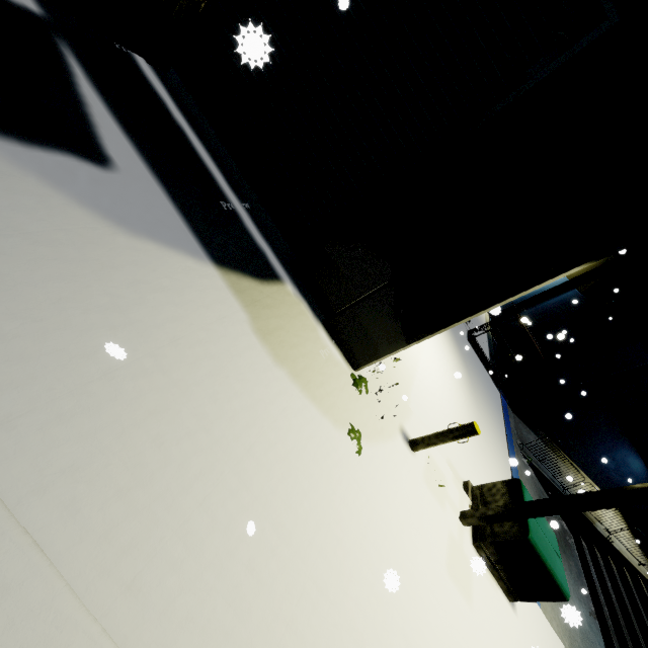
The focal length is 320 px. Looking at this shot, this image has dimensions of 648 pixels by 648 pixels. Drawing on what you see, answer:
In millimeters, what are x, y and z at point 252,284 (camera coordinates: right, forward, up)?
(-947, 4297, 530)

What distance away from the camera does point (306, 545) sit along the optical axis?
3.14m

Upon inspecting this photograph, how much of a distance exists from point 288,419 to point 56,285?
247cm

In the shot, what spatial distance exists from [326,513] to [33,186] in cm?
410

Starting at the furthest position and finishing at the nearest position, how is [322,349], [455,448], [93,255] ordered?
[455,448] → [322,349] → [93,255]

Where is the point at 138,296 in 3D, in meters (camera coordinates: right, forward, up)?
(-1.71, 2.99, 0.26)

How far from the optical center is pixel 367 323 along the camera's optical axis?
16.0 ft

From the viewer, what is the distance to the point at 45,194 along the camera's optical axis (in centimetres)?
274

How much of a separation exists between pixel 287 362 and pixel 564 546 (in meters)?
12.7

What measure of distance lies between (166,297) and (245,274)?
4.13 ft

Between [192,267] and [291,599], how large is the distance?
3.34 metres

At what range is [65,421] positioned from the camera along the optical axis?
2.16 meters

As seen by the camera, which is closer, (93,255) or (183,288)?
(93,255)

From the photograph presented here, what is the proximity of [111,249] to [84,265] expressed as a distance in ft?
1.06

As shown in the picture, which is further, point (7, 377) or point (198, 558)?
point (198, 558)

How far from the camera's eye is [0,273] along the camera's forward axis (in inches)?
89.0

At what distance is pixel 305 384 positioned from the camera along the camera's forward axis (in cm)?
421

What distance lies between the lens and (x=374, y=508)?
4141mm

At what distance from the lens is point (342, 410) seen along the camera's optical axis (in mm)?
4570

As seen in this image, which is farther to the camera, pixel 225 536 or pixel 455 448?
pixel 455 448

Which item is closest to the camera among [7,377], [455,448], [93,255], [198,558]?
[7,377]

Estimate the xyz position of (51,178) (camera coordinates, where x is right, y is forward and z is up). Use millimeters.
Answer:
(-2392, 2840, 1273)

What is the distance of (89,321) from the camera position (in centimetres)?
255
